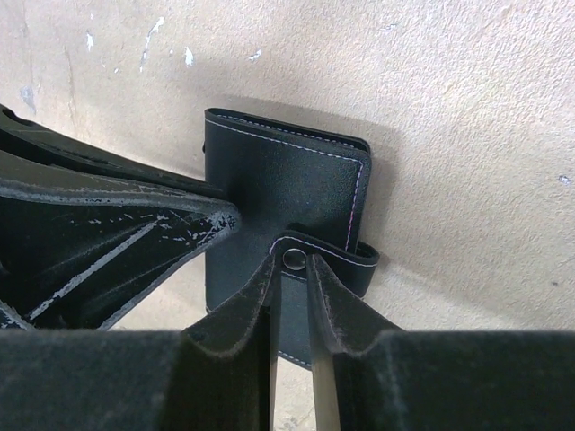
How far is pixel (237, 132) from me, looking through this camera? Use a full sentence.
From where the picture was taken, pixel (237, 132) is about 158 millimetres away.
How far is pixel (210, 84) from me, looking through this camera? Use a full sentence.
From where the picture was taken, pixel (210, 84) is about 174 millimetres away.
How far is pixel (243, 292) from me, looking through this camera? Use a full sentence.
From where the picture was taken, pixel (243, 292) is about 105 millimetres away.
